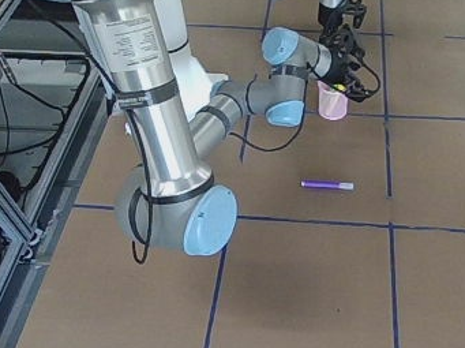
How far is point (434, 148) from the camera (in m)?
1.401
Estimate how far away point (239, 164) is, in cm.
135.7
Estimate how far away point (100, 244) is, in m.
1.210
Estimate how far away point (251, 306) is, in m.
1.117
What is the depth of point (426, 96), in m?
1.519
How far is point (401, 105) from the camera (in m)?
1.502
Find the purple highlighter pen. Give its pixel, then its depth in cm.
(321, 184), 130.8 cm
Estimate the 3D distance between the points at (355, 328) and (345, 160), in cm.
49.1
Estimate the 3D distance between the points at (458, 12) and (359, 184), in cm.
90.3
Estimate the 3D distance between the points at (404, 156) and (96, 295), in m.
0.862
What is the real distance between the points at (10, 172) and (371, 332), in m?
1.958
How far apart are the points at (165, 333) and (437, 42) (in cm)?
129.6
